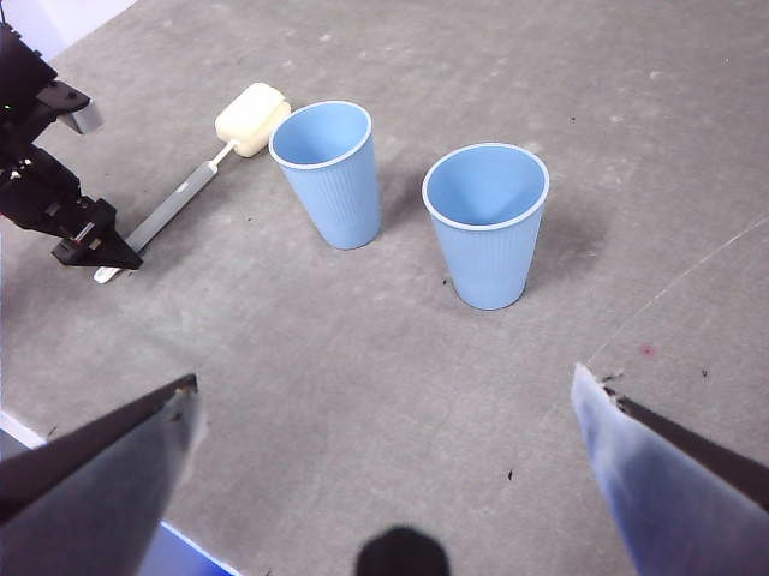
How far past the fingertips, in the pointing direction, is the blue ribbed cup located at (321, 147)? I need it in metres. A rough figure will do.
about 0.36 metres
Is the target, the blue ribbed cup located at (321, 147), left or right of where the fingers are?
left
